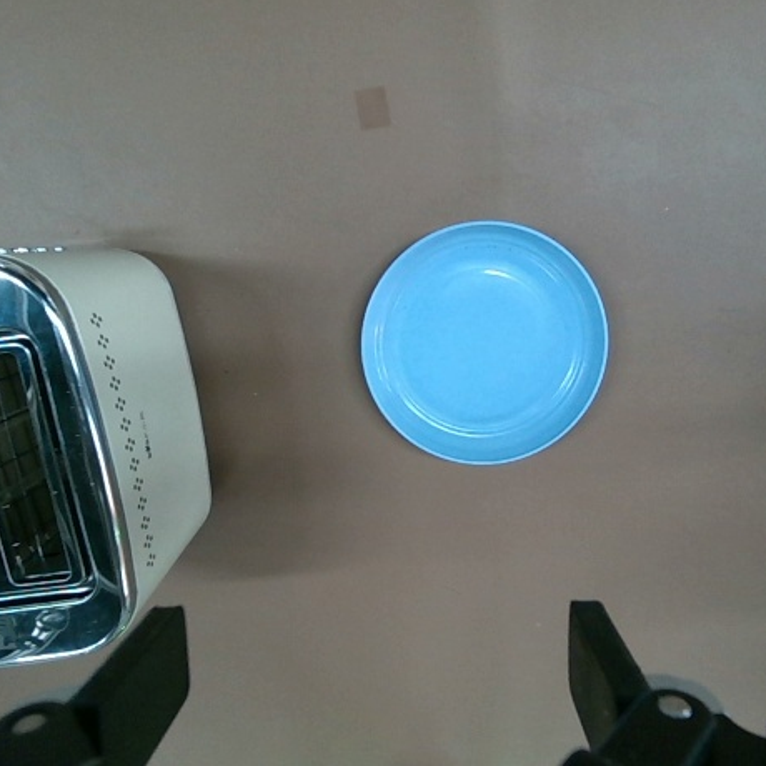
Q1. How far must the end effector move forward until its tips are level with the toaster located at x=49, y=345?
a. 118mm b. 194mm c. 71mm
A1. b.

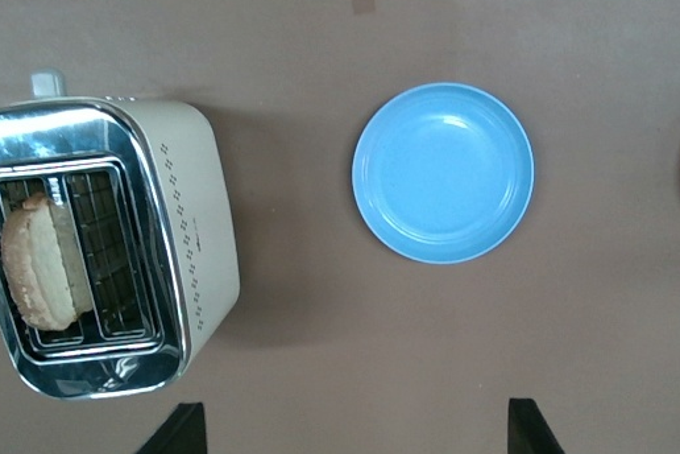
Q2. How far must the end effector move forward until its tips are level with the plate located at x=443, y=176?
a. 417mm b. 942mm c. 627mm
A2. a.

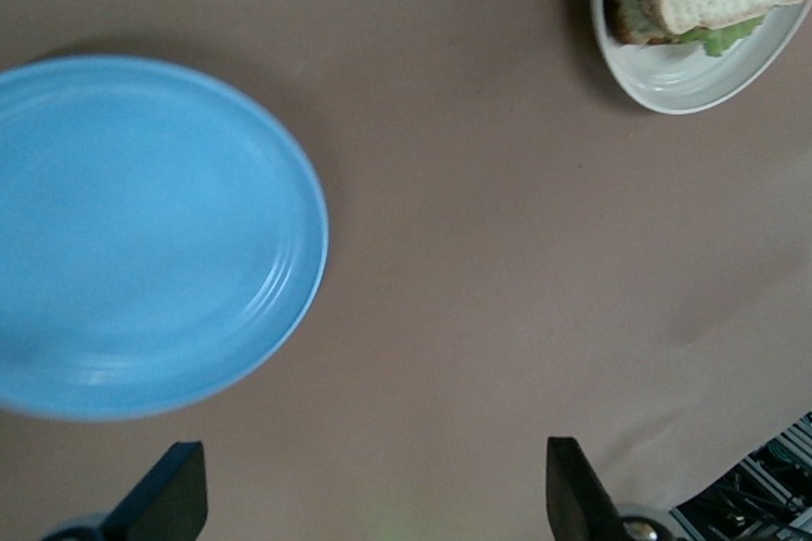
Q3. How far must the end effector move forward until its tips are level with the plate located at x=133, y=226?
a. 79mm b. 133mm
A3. b.

